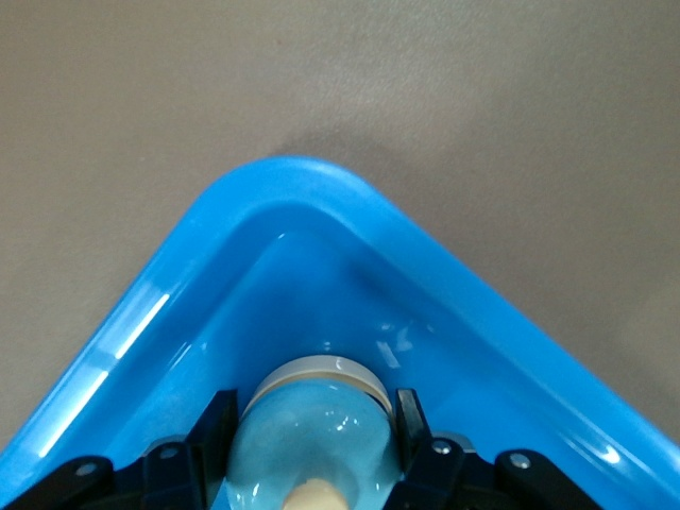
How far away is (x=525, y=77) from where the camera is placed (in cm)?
14.7

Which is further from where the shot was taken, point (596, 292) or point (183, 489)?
point (596, 292)

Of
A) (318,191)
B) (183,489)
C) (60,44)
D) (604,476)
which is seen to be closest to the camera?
(183,489)

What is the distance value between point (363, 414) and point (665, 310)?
12.9 centimetres

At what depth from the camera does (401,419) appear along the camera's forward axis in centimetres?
13.5

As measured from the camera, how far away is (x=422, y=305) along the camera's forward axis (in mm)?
145

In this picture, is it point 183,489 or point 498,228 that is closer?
point 183,489

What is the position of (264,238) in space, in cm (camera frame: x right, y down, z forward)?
(-2.6, -0.6, 13.8)

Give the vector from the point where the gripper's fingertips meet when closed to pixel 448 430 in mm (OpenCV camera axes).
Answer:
(54, 10, 0)

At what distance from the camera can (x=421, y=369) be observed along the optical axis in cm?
15.9

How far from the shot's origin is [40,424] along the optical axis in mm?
123

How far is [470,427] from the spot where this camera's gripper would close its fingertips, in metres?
0.063

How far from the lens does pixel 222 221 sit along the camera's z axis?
0.117 m

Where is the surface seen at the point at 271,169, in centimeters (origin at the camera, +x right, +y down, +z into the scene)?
(-2.0, -2.5, 11.7)

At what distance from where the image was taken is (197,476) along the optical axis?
10.2 cm

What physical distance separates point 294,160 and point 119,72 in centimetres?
7.9

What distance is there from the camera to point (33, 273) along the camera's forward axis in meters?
0.152

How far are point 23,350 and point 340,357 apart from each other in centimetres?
12.2

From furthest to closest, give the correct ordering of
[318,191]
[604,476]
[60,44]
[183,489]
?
[604,476], [60,44], [318,191], [183,489]

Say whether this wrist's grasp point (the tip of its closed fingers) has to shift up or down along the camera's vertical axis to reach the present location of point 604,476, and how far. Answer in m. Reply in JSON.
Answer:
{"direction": "down", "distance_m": 0.031}

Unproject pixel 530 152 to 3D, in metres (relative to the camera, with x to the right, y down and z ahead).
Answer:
(0.070, -0.039, 0.151)

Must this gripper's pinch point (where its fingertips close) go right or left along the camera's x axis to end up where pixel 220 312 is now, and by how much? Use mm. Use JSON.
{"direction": "left", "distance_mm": 34}

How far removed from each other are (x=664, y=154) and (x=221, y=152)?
0.538ft

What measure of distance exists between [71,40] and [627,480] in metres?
0.257

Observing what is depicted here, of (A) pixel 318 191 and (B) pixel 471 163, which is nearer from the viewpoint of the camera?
(A) pixel 318 191

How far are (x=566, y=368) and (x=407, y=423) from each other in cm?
5.4

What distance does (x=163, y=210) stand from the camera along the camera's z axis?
5.92 inches
